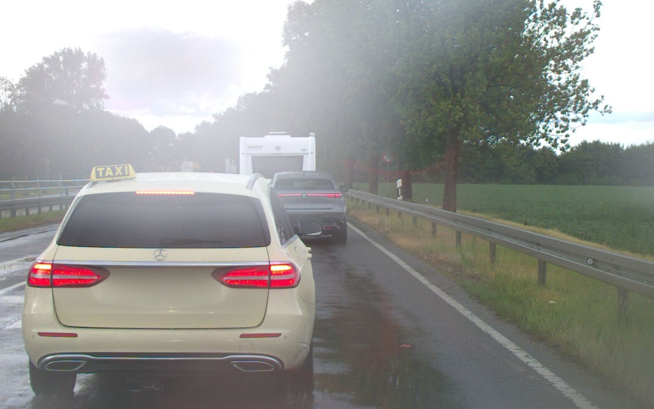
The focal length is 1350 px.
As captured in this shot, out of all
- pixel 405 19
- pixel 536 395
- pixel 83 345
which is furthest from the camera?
pixel 405 19

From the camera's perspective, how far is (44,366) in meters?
7.83

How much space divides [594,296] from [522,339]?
4171 millimetres

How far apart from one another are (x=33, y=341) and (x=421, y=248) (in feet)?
57.8

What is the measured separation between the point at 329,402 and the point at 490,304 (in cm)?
779

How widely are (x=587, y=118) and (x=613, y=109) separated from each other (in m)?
3.17

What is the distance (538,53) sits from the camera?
1826 inches

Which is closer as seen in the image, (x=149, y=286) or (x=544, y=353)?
(x=149, y=286)

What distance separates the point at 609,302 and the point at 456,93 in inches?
1505

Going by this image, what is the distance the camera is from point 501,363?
35.1 feet

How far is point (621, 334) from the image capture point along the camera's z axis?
469 inches

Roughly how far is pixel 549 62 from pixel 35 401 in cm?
4507

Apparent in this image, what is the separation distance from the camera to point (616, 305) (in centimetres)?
1478

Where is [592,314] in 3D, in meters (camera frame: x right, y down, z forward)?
(2.63, 1.08, 13.43)

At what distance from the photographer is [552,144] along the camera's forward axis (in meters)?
47.2

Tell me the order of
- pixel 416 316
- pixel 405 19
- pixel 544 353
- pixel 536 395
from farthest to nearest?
pixel 405 19, pixel 416 316, pixel 544 353, pixel 536 395

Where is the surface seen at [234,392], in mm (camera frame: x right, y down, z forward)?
(-527, 1068, 7773)

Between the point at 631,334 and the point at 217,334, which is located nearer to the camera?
the point at 217,334

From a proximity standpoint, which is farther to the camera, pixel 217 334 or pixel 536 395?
pixel 536 395

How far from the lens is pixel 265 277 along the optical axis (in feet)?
25.8

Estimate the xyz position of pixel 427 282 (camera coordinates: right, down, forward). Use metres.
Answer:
(1.36, 1.05, 18.35)

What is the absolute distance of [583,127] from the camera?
51.5 metres

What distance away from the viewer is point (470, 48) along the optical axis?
46095mm
